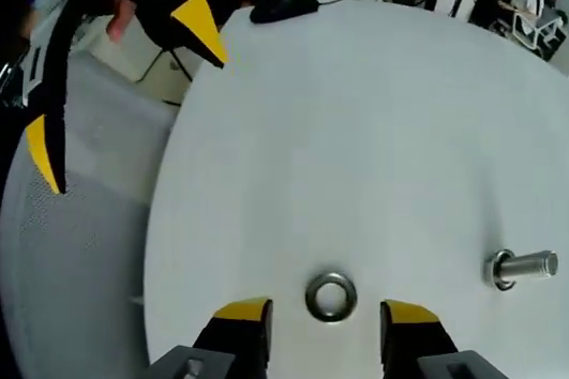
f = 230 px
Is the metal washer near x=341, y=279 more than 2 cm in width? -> Yep
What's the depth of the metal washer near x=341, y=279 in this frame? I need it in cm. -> The camera is 14 cm from the metal washer near x=341, y=279.
